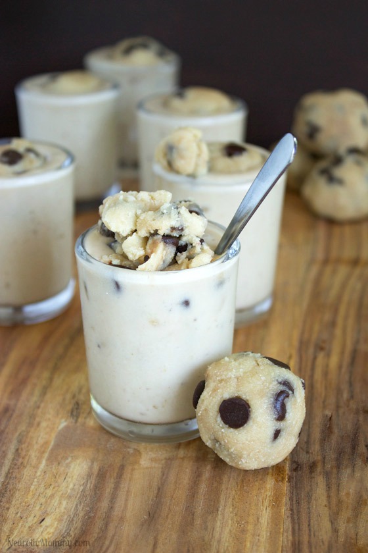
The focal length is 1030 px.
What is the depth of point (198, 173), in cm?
41.6
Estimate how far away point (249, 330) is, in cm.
44.4
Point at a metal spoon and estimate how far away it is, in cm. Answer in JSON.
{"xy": [259, 189], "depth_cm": 35.1}
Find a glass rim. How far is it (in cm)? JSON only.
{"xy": [145, 273], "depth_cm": 33.4}
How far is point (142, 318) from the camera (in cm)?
34.2
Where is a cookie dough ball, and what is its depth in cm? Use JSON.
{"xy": [250, 409], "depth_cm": 33.8}
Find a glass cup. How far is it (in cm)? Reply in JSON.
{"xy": [154, 339], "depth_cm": 34.5}
